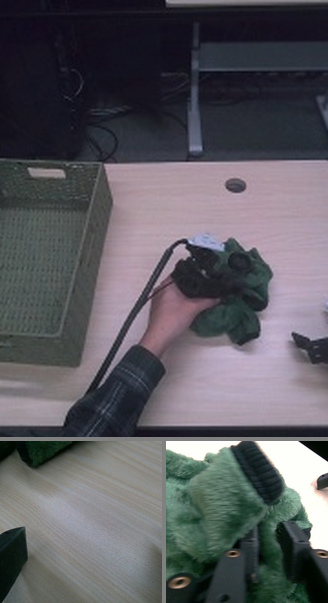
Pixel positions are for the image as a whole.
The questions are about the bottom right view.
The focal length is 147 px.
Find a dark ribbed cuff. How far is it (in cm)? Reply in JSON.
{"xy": [258, 469], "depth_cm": 7.6}
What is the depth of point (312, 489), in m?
0.23
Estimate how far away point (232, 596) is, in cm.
4.7
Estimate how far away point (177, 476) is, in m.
0.09
